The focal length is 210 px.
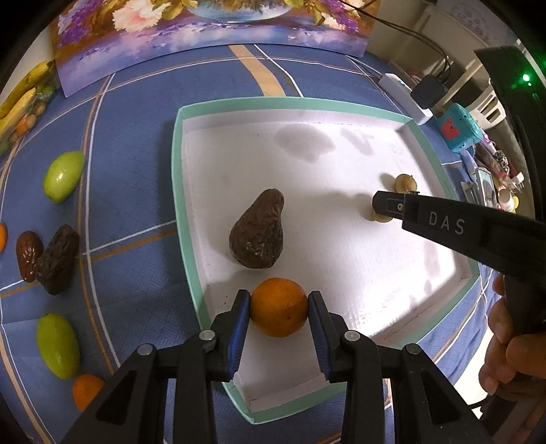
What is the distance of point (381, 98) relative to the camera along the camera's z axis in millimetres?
254

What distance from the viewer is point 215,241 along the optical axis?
139 millimetres

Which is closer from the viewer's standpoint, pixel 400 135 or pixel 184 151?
pixel 184 151

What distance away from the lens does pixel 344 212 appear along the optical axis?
0.552 ft

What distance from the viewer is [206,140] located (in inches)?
6.23

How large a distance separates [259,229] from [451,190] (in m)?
0.249

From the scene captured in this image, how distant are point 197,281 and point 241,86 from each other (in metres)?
0.206

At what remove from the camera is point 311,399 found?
102 millimetres

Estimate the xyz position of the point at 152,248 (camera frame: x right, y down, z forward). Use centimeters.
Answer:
(-8.7, 0.6, 13.0)

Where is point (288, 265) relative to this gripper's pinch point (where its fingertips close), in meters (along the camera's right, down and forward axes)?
(0.009, -0.017, 0.015)

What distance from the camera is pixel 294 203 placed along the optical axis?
160 millimetres

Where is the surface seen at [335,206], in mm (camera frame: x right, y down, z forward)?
(49, -28, 168)

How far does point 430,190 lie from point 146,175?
316mm

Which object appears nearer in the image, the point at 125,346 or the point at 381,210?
the point at 125,346

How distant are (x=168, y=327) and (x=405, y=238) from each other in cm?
21.7

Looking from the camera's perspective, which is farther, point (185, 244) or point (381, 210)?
point (381, 210)

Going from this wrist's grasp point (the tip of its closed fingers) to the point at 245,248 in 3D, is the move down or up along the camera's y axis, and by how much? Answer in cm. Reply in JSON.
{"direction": "up", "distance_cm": 3.0}

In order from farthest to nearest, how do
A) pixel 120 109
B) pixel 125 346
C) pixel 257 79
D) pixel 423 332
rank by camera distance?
1. pixel 257 79
2. pixel 120 109
3. pixel 423 332
4. pixel 125 346

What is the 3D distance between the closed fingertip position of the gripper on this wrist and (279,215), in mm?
50

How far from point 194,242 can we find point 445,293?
258 mm

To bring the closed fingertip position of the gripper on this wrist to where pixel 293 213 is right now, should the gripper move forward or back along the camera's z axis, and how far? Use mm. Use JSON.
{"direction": "forward", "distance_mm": 27}

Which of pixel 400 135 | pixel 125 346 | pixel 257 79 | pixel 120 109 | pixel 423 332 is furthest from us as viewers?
pixel 400 135

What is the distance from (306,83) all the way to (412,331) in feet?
0.973

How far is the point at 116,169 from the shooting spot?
0.446 feet

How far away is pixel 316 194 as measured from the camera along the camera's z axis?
0.167 meters

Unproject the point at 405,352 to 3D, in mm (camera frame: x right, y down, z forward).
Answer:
(50, 43, 60)

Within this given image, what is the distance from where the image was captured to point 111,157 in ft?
0.448
